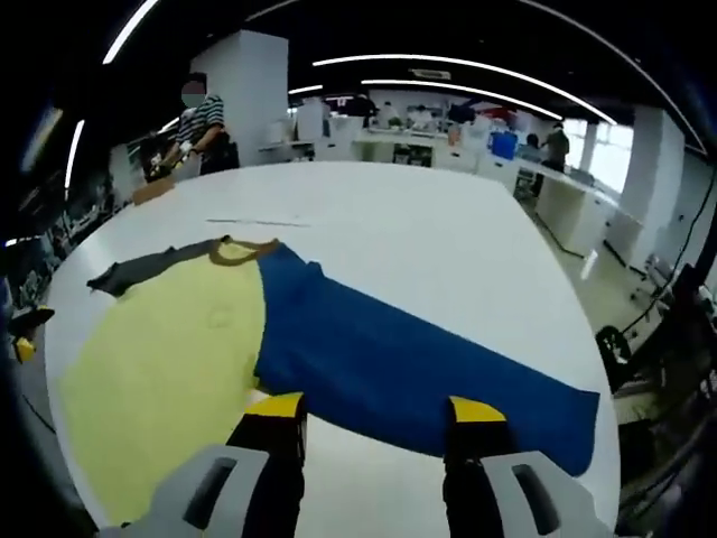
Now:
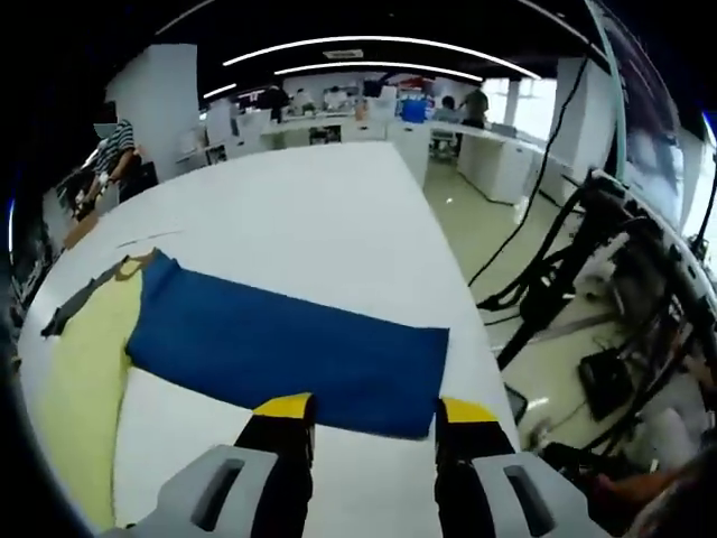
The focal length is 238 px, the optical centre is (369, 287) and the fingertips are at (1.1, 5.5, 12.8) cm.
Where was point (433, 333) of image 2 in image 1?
[587, 396]
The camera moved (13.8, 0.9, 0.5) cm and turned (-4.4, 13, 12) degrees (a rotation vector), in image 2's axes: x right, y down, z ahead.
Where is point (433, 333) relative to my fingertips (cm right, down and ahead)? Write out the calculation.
In image 1: (587, 396)
Lens distortion: too large to triangulate
Depth by eye ≈ 18.4 cm
Right of the camera ≈ 5.1 cm
Down from the camera ≈ 3.7 cm
From the fingertips = (right, down, depth) − fingertips = (5.1, 3.7, 18.4) − (1.1, 5.5, 12.8) = (4.0, -1.8, 5.6) cm
Between the fingers? no
